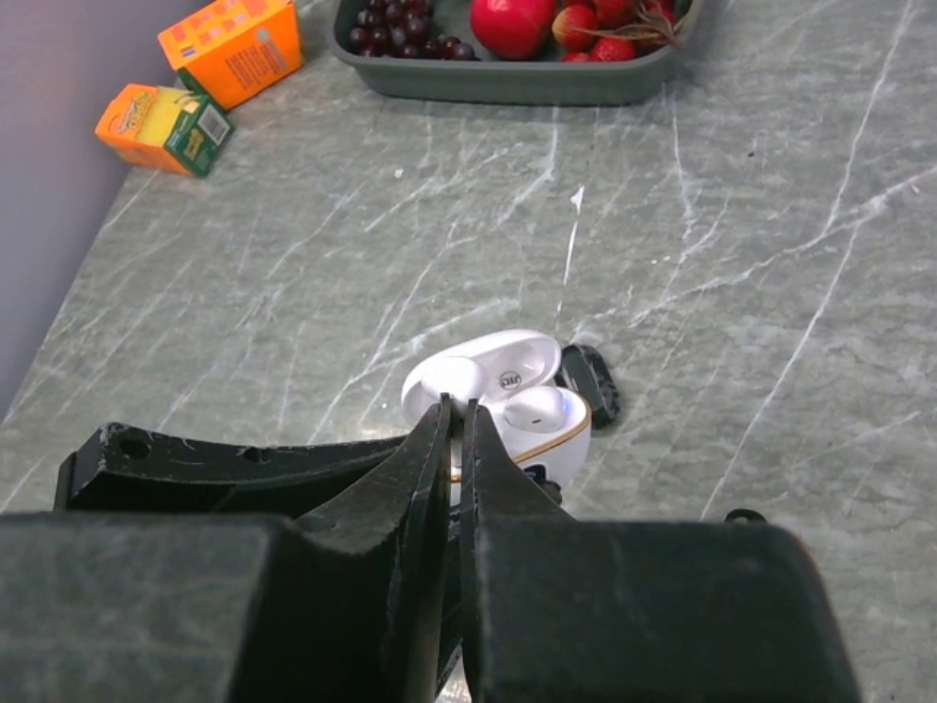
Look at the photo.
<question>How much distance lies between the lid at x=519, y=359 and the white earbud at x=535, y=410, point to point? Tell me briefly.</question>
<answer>Approximately 1.8cm.</answer>
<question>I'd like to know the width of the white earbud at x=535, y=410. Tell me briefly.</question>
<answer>Somewhere near 1.8cm.</answer>
